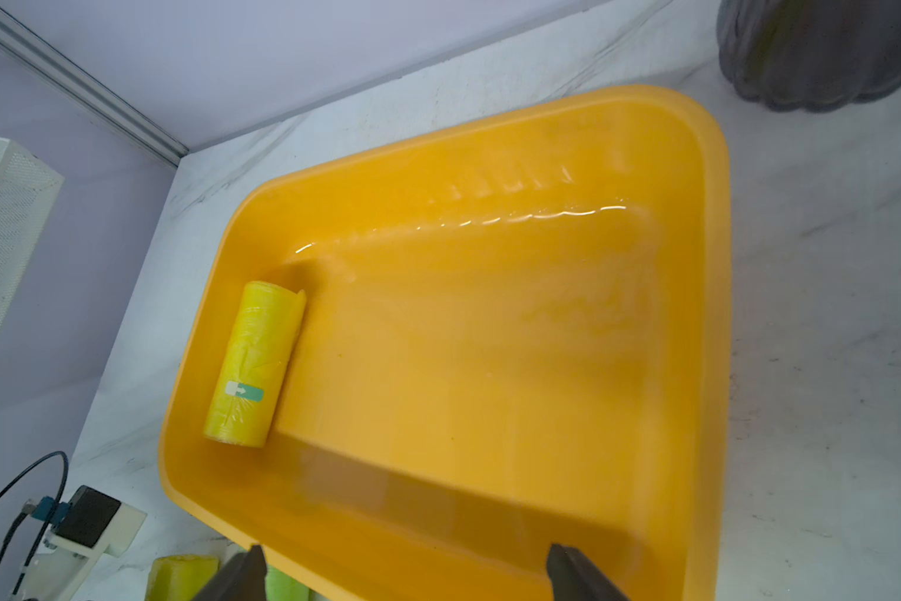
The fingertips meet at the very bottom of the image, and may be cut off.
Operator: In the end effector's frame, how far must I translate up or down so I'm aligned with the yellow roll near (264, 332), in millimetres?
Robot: 53 down
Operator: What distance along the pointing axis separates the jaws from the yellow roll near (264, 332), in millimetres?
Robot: 241
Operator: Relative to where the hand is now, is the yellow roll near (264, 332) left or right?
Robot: left
